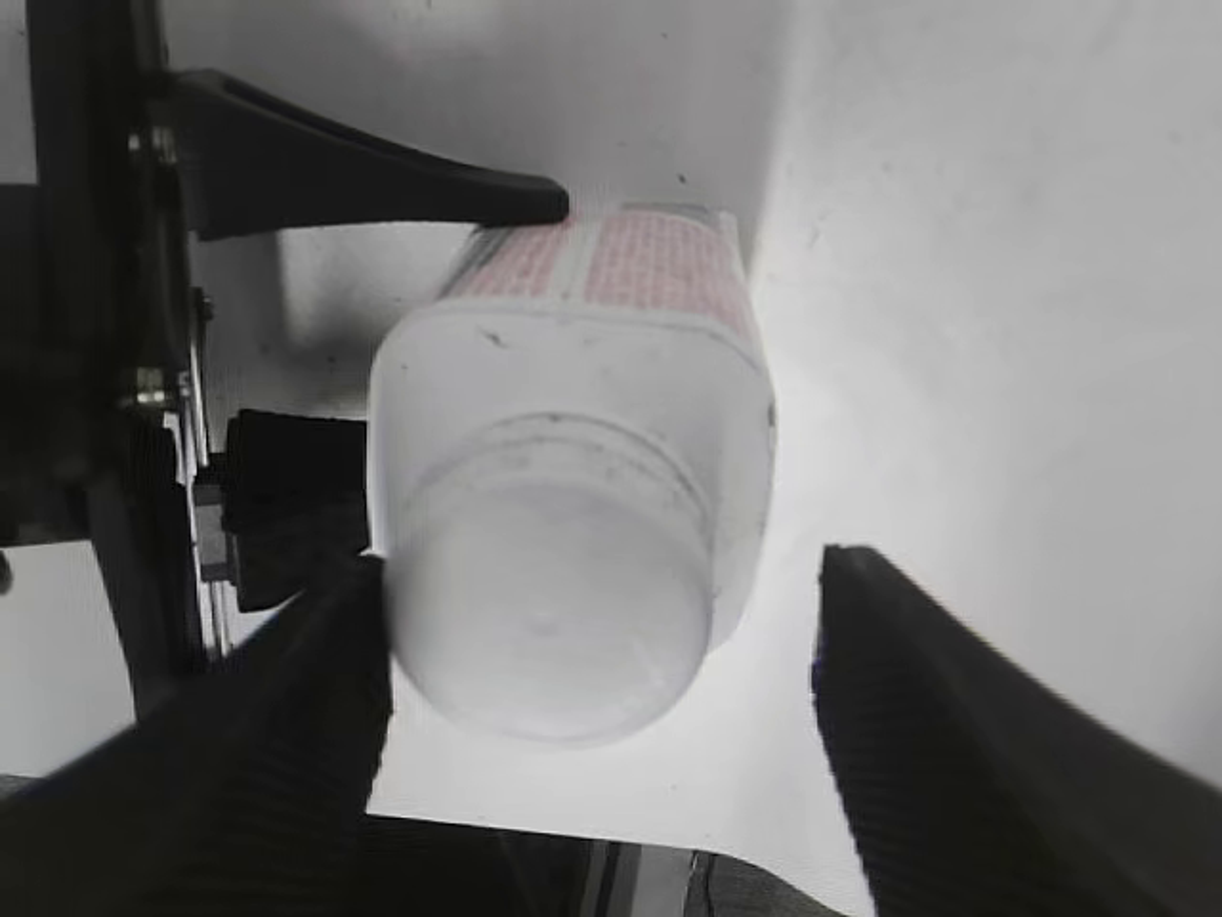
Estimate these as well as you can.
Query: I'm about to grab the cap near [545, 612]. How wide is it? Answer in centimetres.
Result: Approx. 3.6 cm
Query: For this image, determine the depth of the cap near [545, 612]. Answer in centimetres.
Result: Approx. 10.5 cm
